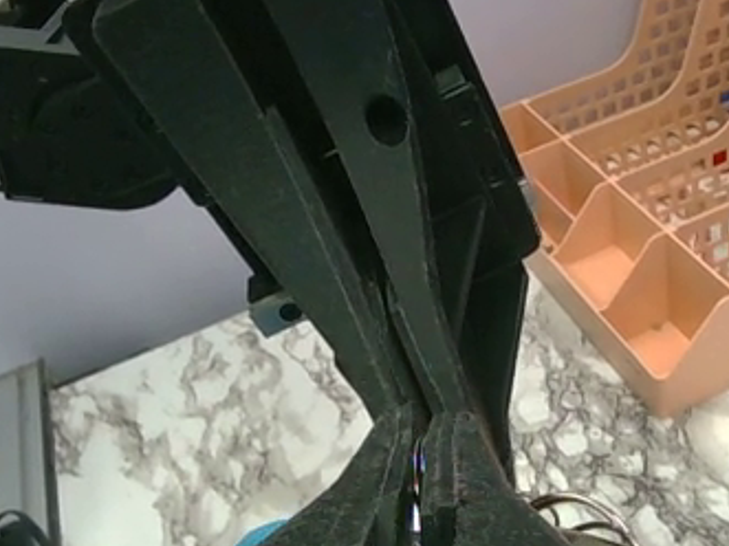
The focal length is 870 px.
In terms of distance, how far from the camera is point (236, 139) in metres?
0.17

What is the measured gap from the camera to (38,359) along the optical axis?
2.705ft

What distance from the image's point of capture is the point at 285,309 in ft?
0.75

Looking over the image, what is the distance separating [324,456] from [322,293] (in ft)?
1.62

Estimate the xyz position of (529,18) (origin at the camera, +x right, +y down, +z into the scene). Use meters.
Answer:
(0.150, -0.230, 0.784)

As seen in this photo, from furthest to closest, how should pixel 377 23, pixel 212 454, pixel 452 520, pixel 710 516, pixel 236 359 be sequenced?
pixel 236 359
pixel 212 454
pixel 710 516
pixel 377 23
pixel 452 520

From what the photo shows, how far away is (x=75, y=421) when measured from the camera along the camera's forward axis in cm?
74.9

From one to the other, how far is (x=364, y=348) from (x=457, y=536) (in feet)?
0.25

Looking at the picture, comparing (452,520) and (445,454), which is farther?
(445,454)

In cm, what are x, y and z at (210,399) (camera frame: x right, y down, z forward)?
(-12.4, 10.4, 72.6)

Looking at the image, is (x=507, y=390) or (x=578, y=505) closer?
(x=507, y=390)

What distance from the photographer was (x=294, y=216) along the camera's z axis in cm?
17.1

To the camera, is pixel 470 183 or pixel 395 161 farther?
pixel 470 183

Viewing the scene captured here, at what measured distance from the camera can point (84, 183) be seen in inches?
11.28

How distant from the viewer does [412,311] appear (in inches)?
6.41

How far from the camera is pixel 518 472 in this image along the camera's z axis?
58.4 cm

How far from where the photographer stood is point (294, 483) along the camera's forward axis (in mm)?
631

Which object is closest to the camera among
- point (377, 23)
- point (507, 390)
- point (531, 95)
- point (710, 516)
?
point (377, 23)

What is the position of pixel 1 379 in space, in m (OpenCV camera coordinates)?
(-0.326, 0.098, 0.821)

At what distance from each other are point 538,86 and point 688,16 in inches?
6.00

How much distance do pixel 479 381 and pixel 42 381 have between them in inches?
27.43

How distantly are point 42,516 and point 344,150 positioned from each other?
1.947 ft

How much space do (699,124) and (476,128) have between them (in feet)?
2.08
